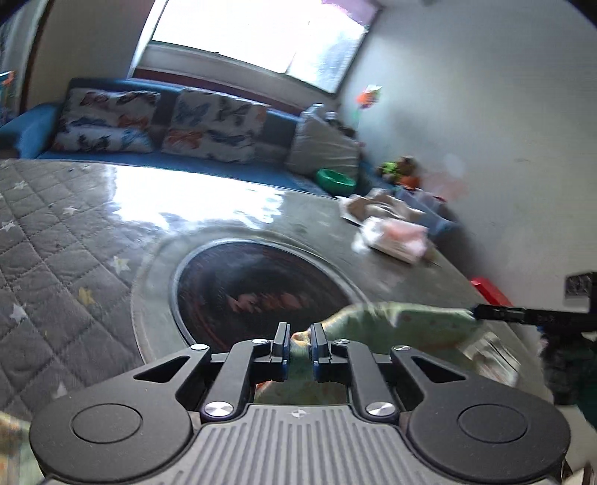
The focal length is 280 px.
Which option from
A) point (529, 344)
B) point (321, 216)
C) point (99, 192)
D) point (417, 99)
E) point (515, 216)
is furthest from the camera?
point (417, 99)

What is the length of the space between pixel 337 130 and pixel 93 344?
7.574ft

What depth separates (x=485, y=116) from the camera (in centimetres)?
146.6

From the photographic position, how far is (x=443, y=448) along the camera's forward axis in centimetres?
4.1

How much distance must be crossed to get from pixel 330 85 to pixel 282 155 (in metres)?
1.465

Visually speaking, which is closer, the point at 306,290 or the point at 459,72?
the point at 306,290

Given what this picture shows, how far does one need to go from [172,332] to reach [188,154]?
1551mm

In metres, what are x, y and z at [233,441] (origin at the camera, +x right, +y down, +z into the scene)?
(-0.013, 0.036, 0.046)

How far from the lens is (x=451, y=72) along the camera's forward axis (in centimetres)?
162.5

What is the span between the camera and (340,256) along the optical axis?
1.566ft

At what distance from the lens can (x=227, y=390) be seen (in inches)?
2.59

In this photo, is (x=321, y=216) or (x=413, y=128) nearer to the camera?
(x=321, y=216)

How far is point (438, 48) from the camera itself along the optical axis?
167.4cm

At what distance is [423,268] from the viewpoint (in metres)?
0.596

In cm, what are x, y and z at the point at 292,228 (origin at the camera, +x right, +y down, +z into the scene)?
(-1.4, -5.7, 49.0)

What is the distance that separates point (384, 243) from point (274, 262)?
0.267 metres

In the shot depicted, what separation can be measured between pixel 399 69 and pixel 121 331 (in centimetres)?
284.7

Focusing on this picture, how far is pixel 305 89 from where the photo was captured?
248.4cm

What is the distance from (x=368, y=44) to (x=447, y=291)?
10.175 ft

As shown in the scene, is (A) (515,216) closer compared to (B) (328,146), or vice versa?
(A) (515,216)

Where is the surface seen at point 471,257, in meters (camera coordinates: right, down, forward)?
(1.165, -0.017, 1.638)

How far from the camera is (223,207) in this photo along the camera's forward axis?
0.451 metres

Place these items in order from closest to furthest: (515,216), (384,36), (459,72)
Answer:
(515,216), (459,72), (384,36)
